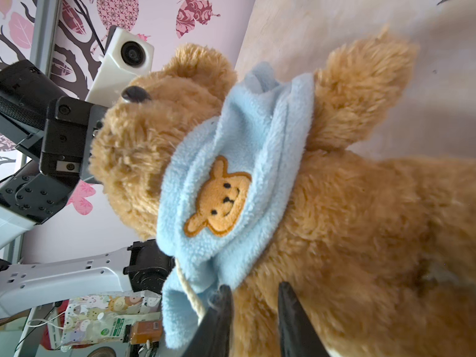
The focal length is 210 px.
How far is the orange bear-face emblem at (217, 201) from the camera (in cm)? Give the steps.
Real size: about 2.2 cm
Edges: (199, 193), (240, 212)
Size in the image = sqrt((240 - 199)^2 + (212 - 193)^2) = 45 px
Distance from the camera = focal length * real size / size in the image = 210 * 2.2 / 45 = 10.3 cm
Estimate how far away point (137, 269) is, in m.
0.37
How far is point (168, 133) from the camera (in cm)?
10.9
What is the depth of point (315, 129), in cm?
10.8
